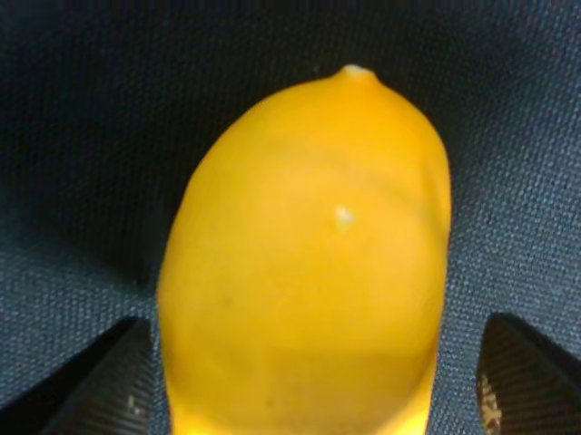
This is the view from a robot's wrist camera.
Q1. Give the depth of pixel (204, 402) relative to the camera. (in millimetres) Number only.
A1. 105

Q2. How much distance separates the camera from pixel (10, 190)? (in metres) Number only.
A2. 0.14

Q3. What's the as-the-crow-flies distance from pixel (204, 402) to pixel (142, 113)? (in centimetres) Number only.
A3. 7

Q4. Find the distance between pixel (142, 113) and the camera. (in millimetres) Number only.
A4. 135

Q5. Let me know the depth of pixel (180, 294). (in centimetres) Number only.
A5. 11

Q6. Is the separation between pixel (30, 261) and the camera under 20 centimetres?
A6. Yes

